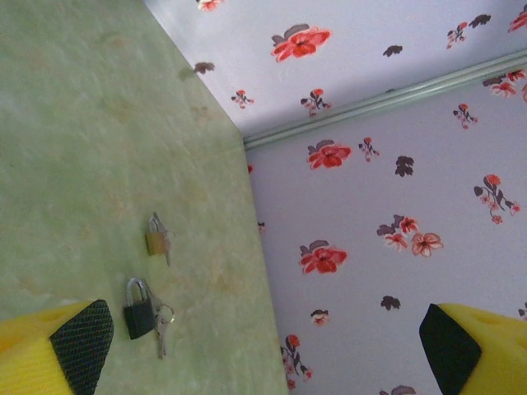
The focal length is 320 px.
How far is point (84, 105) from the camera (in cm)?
30.4
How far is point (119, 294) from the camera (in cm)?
28.5
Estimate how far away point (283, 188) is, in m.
0.88
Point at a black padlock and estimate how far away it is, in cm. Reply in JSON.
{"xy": [140, 318], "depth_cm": 28.4}
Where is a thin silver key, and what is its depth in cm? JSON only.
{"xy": [161, 327], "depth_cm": 32.8}
